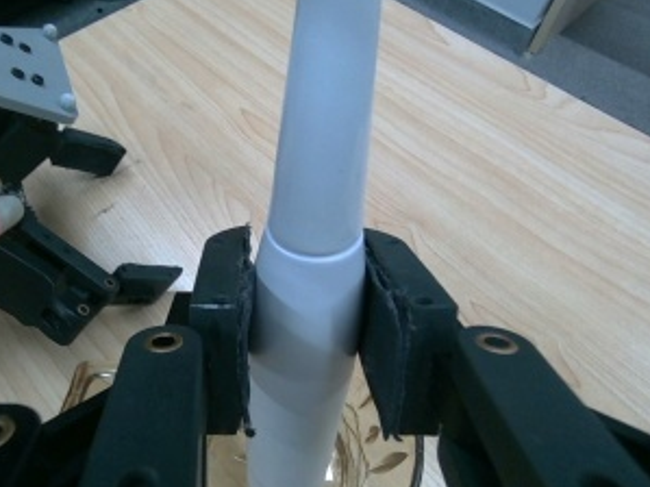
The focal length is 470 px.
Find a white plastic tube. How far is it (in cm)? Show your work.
Position in the image: (309, 255)
Opposite edges: (266, 232), (361, 240)
Apparent size = sqrt((361 - 266)^2 + (240 - 232)^2) = 95 px
Physical size ≈ 1.7 cm
Depth = focal length * physical size / apparent size = 470 * 1.7 / 95 = 8.4 cm
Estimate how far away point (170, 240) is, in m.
0.279
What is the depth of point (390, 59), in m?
0.358
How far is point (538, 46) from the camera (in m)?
1.241
